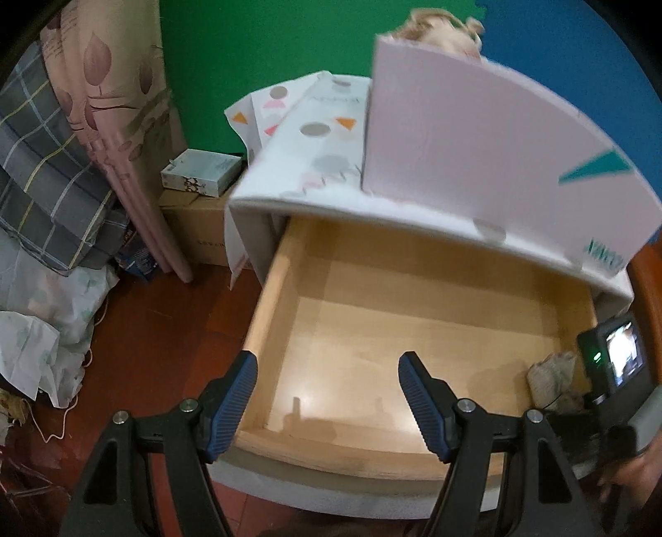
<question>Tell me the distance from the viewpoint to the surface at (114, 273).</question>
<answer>60.2 centimeters</answer>
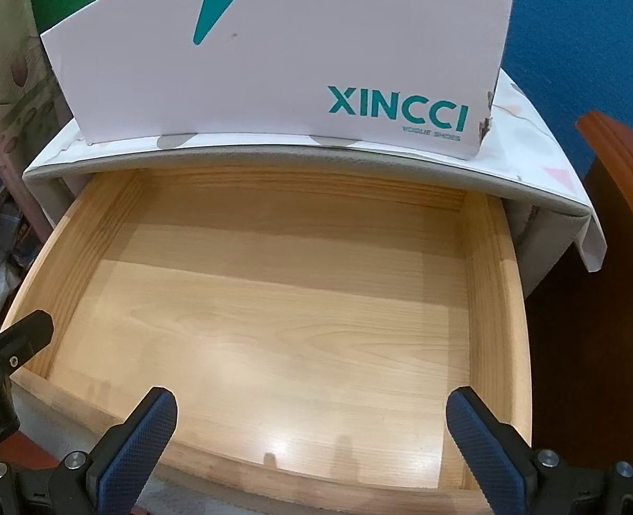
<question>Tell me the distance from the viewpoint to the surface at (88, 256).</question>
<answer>29.5 centimeters</answer>
